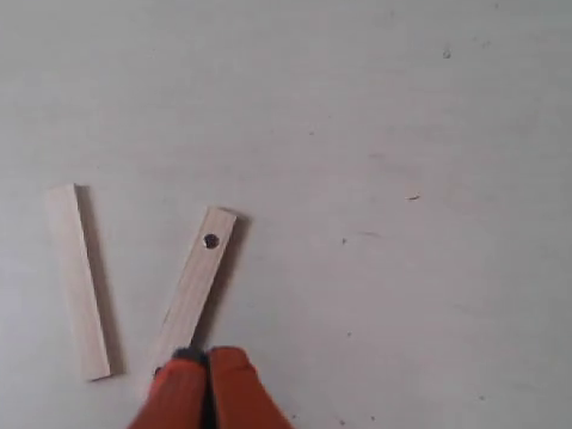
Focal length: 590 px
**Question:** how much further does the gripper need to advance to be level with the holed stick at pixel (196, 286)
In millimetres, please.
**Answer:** 180 mm

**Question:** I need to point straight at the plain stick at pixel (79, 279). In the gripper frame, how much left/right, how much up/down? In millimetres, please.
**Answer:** left by 72 mm / down by 67 mm

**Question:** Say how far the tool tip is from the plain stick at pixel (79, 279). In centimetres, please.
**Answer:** 22.3 cm

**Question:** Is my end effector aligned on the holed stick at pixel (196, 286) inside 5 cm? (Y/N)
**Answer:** N

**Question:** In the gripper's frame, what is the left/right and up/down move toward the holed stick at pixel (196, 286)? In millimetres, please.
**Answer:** left by 6 mm / down by 62 mm

